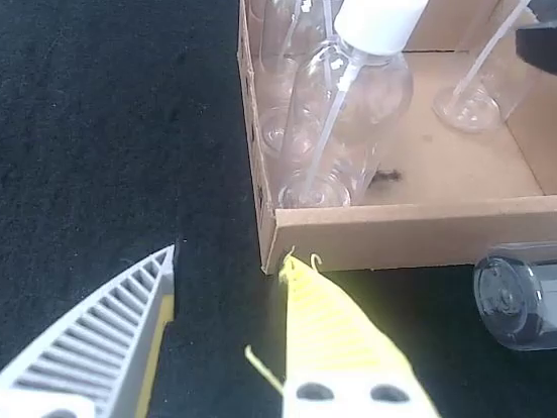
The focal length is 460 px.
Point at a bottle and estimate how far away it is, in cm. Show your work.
Location: (352, 89)
Endpoints: (313, 55), (412, 82)
Span in pixels = sqrt((412 - 313)**2 + (82 - 55)**2) = 103 px
Physical span ~ 3.5 cm
Distance = focal length * physical span / span in pixels = 460 * 3.5 / 103 = 15.6 cm
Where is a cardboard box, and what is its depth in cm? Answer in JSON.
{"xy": [469, 193], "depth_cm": 24.0}
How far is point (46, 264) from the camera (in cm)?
21.7
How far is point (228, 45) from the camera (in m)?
0.302
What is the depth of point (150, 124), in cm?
26.4
